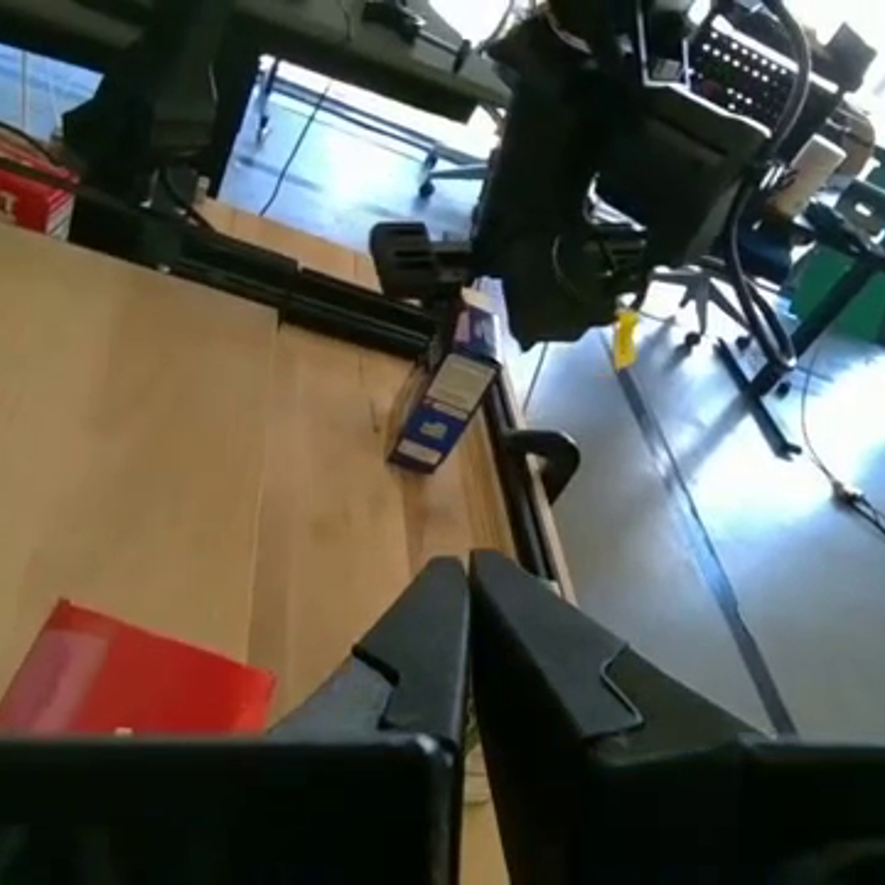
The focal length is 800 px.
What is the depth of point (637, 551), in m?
2.336
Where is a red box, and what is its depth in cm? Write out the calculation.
Position in the image: (114, 679)
Endpoints: (21, 665), (274, 678)
Span in pixels = sqrt((274 - 21)**2 + (678 - 665)**2) = 253 px
Real span ~ 4.2 cm
Distance from the camera = focal length * real span / span in pixels = 800 * 4.2 / 253 = 13.3 cm
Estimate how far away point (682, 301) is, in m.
4.040
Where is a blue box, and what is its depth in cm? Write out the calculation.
Position in the image: (451, 379)
Endpoints: (416, 365), (478, 405)
Span in pixels = sqrt((478 - 416)**2 + (405 - 365)**2) = 74 px
Real span ~ 5.9 cm
Distance from the camera = focal length * real span / span in pixels = 800 * 5.9 / 74 = 63.8 cm
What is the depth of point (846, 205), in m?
2.887
